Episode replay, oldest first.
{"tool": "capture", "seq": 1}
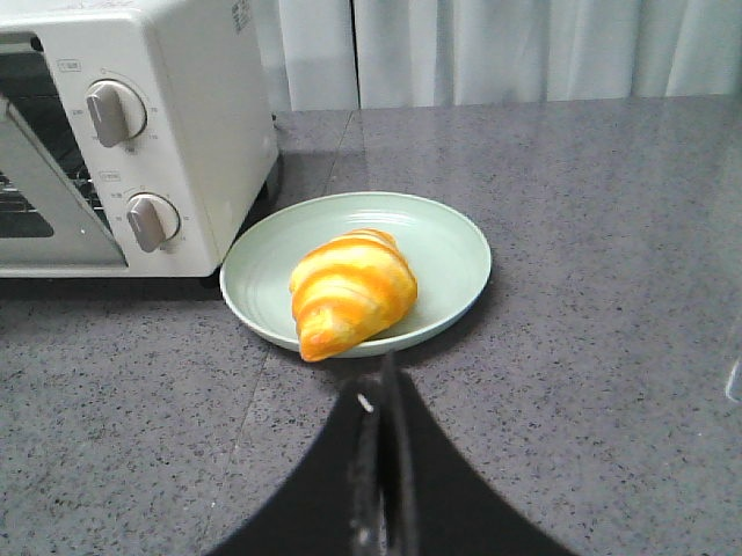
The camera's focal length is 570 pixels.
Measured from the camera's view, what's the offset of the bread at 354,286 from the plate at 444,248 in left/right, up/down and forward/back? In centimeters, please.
6.9 cm to the left, 2.6 cm down, 11.1 cm back
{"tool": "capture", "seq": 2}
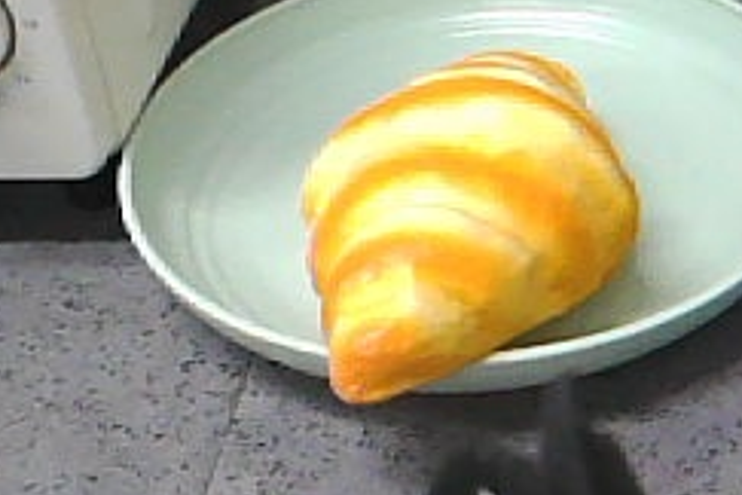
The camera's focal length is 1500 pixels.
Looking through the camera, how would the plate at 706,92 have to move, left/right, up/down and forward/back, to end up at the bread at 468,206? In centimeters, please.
6.9 cm to the left, 3.0 cm down, 11.5 cm back
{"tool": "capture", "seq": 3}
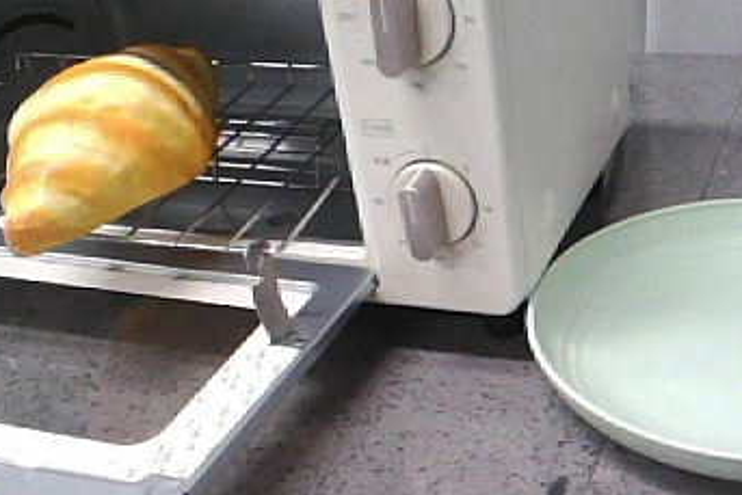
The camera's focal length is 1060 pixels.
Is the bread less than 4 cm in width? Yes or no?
No
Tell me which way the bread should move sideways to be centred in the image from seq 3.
Right
